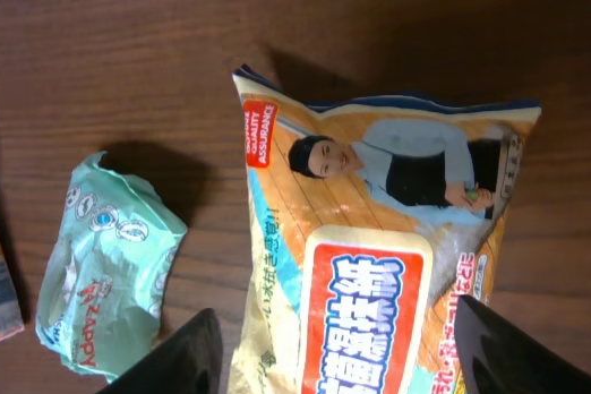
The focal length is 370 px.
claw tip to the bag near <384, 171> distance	2.6 inches
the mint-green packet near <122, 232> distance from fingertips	5.0 inches
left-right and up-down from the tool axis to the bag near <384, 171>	right: 0.8 inches, up: 1.0 inches
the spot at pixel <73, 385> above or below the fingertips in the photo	below
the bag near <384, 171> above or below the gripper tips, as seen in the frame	above
